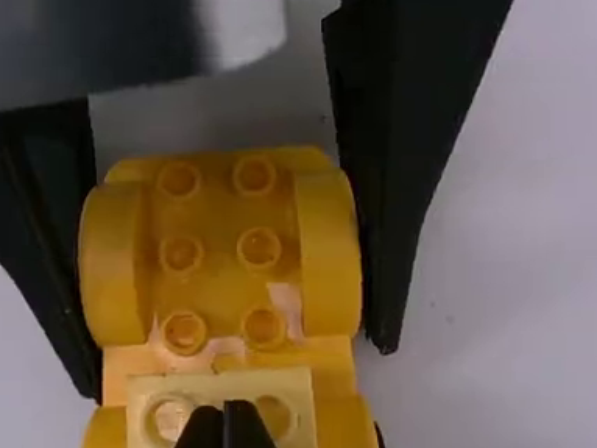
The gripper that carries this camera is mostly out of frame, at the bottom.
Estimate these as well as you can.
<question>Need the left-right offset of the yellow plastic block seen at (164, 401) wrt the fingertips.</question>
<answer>1.1 cm to the left.</answer>
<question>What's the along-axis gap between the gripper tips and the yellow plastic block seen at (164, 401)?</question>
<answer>0.8 cm.</answer>
